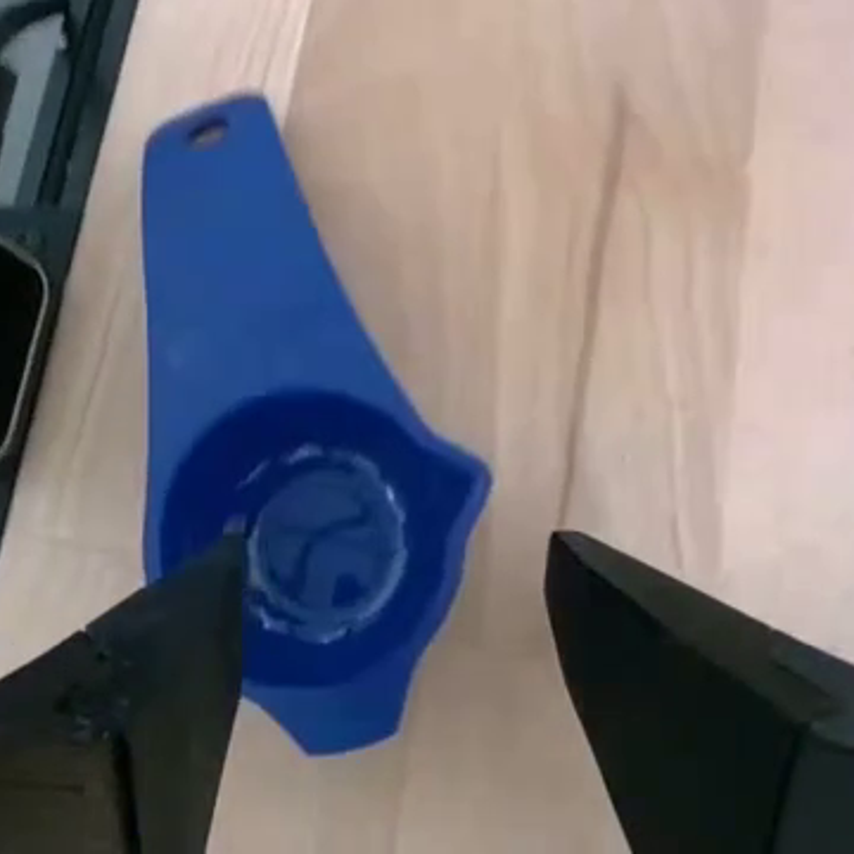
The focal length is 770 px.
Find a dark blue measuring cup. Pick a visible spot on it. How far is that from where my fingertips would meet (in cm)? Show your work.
Where the fingertips would meet: pixel (396, 563), depth ≈ 10.9 cm
Dark blue measuring cup: pixel (300, 461), depth ≈ 14.3 cm
Ahead = object depth − fingertip depth = 14.3 − 10.9 = 3.4 cm
Right of the fingertips ≈ -1.5 cm
Down from the fingertips ≈ -1.3 cm
Distance = √(ahead² + right² + down²) = √(3.4² + (-1.5)² + (-1.3)²) = 3.9 cm
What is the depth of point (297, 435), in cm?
14.0
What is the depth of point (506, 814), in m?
0.130
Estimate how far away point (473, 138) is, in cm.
16.0
